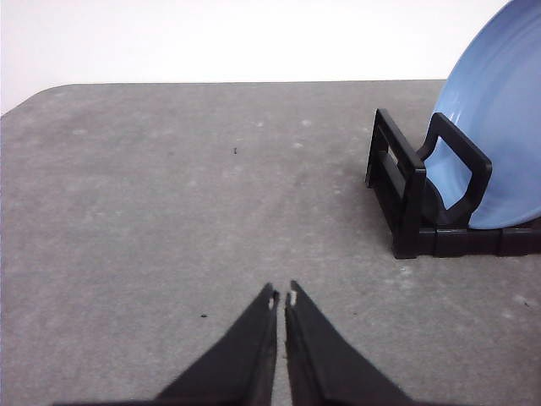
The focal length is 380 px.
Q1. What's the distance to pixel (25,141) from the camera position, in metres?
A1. 0.483 m

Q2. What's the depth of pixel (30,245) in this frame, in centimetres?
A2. 31.4 cm

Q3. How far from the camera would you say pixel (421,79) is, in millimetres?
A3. 698 mm

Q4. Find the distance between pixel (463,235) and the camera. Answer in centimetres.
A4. 29.4 cm

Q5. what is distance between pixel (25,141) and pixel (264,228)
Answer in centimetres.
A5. 35.4 cm

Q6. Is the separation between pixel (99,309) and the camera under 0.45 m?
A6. yes

